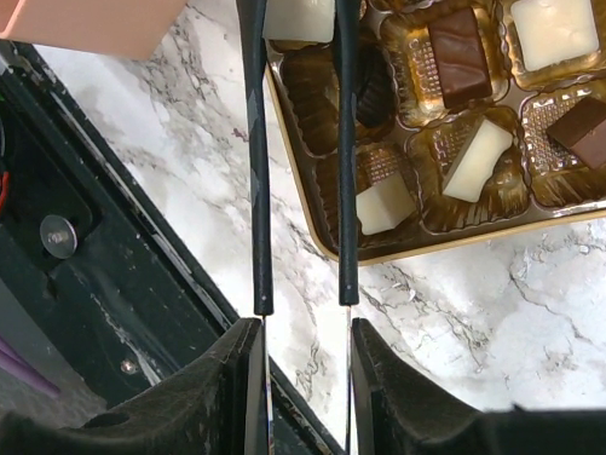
Which half of the photo could you skip when looking for the part of the gold tray near (538, 188), left or right?
Left.
If the right half of the photo were blacked out, could you still see the part of the gold tray near (538, 188)?
No.
